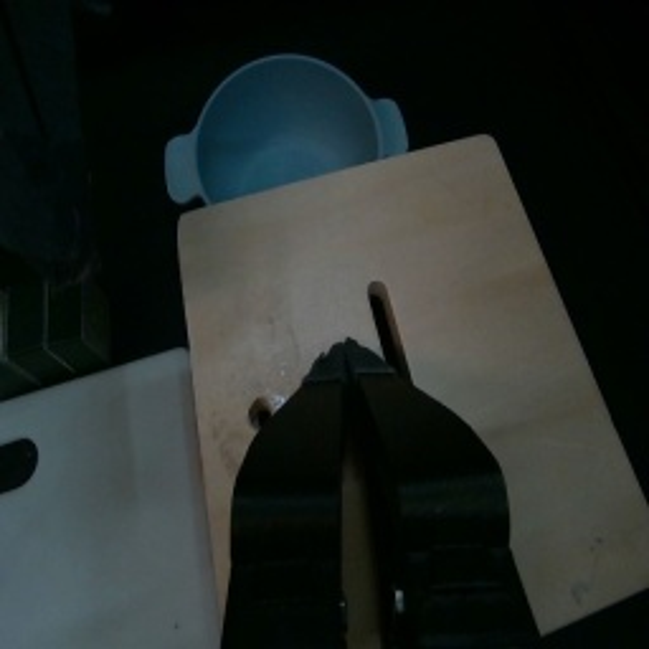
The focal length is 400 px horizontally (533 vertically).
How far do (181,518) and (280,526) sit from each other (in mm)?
121

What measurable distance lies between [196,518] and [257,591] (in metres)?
0.117

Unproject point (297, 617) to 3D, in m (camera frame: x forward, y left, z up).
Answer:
(0.066, 0.004, -0.037)

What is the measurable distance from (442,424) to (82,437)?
0.165m

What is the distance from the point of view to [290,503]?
2.84 inches

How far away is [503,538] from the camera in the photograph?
72 millimetres

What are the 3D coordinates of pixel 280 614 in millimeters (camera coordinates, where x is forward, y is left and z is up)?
(67, 7, -37)

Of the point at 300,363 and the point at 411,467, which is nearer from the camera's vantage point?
the point at 411,467

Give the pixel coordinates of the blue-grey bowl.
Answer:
(285, 128)

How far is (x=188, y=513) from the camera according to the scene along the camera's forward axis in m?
0.174

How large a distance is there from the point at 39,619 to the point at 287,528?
0.153 metres

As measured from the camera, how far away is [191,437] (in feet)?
0.600

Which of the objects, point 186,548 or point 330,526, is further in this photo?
point 186,548

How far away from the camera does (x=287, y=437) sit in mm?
87

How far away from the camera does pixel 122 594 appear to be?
0.539ft

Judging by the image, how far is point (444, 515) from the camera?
0.071 meters

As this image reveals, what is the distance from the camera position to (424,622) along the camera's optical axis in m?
0.066
